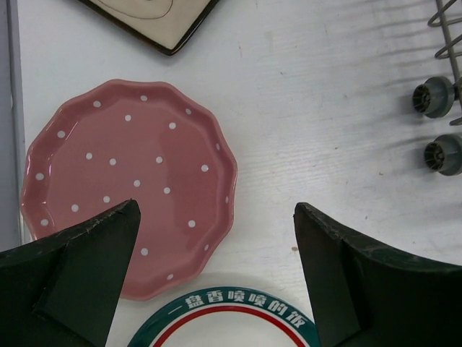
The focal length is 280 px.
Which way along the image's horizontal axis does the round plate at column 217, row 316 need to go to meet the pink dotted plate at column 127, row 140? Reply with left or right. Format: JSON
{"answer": "left"}

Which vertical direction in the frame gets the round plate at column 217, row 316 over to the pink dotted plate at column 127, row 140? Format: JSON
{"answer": "up"}

